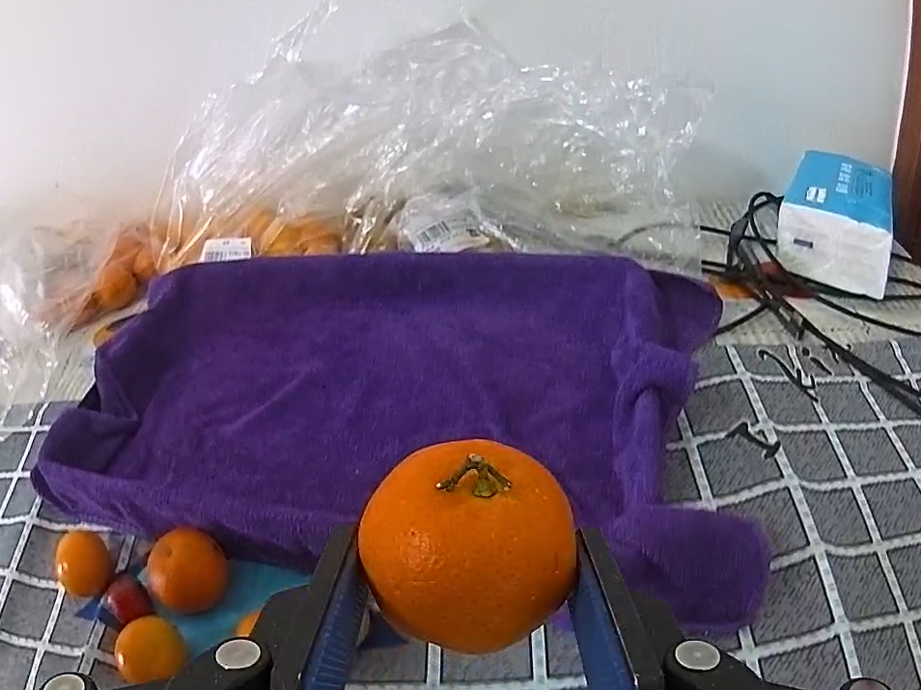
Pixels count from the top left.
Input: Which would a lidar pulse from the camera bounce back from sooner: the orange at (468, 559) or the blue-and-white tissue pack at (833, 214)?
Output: The orange.
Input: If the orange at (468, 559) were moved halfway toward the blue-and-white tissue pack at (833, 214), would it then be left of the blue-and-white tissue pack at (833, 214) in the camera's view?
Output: Yes.
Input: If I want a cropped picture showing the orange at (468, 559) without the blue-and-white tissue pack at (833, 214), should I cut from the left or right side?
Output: Right.
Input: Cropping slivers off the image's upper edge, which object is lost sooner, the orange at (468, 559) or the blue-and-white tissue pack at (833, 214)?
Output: The blue-and-white tissue pack.
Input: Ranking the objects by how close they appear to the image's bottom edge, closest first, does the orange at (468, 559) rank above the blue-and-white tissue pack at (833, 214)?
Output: Yes.
